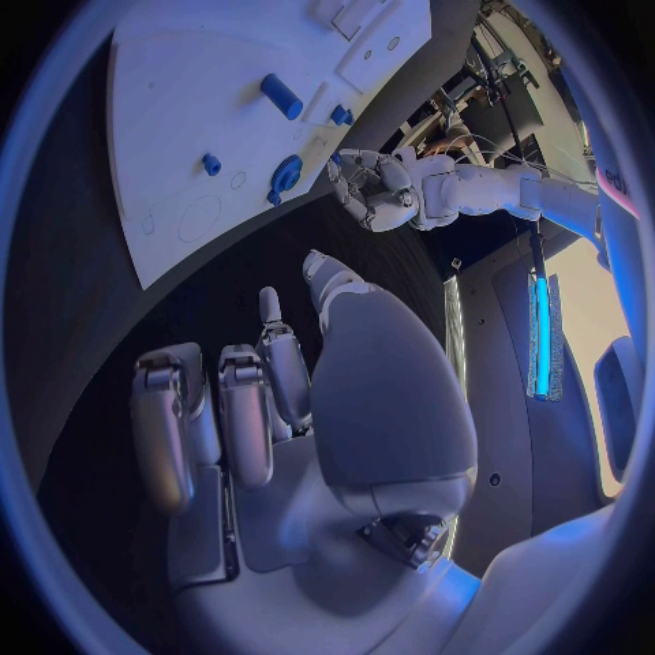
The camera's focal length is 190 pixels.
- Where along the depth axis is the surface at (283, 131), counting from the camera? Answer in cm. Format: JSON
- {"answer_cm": 17.8}
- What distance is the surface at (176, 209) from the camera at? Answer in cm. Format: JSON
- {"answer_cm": 13.7}
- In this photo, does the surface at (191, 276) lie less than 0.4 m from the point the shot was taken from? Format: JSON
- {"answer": true}
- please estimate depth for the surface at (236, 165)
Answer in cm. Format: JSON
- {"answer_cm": 16.7}
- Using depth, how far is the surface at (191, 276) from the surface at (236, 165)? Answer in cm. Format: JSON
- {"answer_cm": 19.2}
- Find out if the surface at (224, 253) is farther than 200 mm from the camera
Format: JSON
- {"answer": true}
